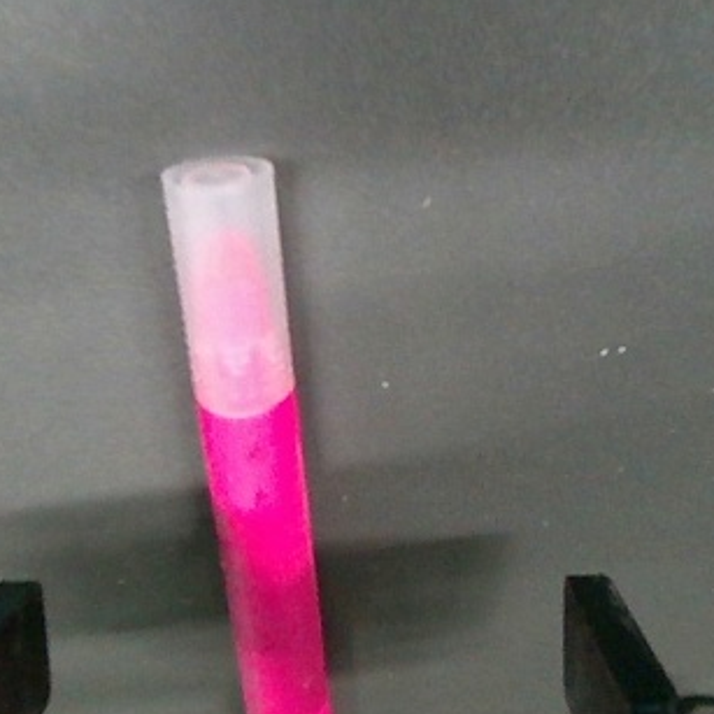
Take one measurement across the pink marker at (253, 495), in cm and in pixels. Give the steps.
Actual size ~ 1.6 cm
Endpoints: (211, 500), (308, 489)
Apparent size = sqrt((308 - 211)**2 + (500 - 489)**2) = 98 px
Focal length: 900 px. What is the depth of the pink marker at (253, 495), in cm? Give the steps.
Depth = focal length * actual size / apparent size = 900 * 1.6 / 98 = 14.7 cm
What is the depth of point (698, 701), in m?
0.109
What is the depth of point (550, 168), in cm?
13.5
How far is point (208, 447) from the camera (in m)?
0.146
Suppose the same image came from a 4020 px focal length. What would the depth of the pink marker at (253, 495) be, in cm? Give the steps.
Depth = focal length * actual size / apparent size = 4020 * 1.6 / 98 = 65.6 cm
